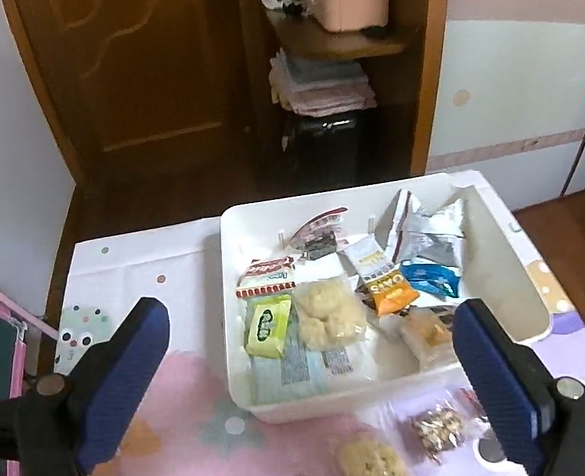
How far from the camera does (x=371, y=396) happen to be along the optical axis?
344 millimetres

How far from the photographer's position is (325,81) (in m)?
1.190

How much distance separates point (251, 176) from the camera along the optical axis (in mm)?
1657

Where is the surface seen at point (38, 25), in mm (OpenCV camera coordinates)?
(-944, -739, 1090)

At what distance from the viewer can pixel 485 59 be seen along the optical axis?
0.879m

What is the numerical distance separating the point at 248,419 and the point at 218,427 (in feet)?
0.110

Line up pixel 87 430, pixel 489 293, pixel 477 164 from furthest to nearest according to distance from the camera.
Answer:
pixel 477 164 → pixel 489 293 → pixel 87 430

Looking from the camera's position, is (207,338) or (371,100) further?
(371,100)

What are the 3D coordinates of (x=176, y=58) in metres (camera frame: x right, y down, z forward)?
(-0.438, -0.654, 1.338)

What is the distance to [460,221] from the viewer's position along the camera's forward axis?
47.8 centimetres

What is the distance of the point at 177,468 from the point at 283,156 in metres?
1.312

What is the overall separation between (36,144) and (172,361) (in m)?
1.282

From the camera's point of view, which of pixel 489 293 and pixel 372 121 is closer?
pixel 489 293

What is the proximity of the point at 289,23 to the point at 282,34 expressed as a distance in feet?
0.241

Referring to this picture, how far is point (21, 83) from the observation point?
1157 millimetres

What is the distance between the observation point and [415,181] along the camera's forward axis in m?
0.482

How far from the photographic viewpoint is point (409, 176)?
1.101 metres

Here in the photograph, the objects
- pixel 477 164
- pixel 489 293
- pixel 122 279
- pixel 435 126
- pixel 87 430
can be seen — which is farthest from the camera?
pixel 477 164

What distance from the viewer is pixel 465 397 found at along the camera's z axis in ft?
1.221

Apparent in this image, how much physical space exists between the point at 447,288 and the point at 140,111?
140.5 centimetres

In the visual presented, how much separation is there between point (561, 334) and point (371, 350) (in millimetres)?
244

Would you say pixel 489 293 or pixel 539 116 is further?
pixel 539 116

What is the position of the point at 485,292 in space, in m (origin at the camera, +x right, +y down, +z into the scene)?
(0.233, 0.070, 0.447)
